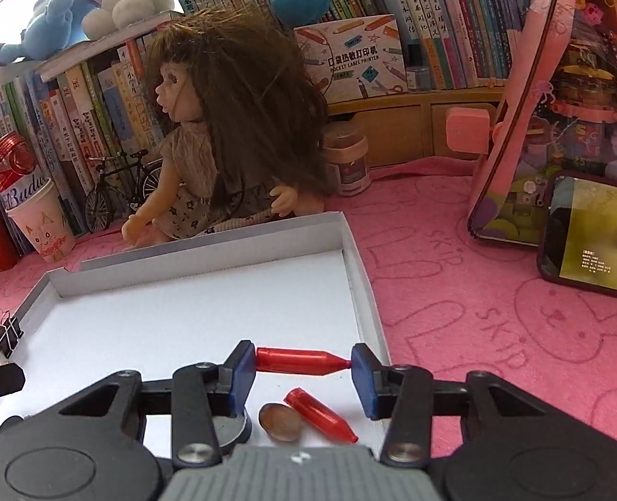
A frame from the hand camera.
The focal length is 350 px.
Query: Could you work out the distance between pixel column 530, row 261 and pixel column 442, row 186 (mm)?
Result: approx. 150 mm
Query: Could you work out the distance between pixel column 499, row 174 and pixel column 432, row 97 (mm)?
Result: approx. 185 mm
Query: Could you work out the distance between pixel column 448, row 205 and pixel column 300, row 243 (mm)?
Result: approx. 155 mm
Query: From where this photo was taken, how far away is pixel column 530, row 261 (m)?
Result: approx. 0.242 m
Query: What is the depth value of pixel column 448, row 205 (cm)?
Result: approx. 33.3 cm
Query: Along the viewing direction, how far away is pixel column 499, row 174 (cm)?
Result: approx. 23.7 cm
